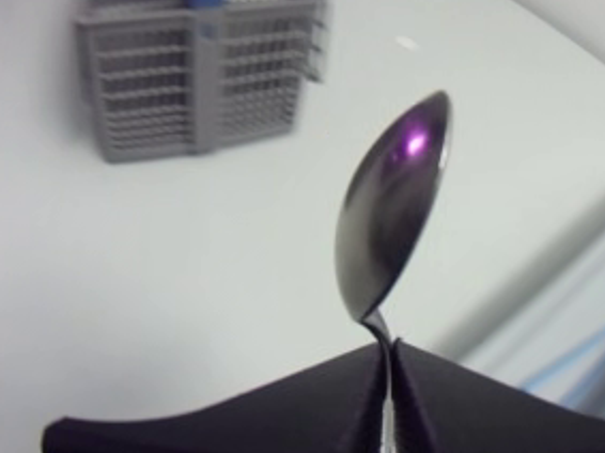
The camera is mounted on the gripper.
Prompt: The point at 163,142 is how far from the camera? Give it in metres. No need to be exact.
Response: 0.32

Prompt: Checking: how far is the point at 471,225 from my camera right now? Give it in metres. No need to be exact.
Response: 0.34

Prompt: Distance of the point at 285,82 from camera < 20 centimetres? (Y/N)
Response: N

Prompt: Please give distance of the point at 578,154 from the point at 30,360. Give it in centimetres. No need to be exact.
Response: 47

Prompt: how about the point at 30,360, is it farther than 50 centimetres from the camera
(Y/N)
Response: N

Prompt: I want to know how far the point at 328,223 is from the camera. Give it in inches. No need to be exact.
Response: 13

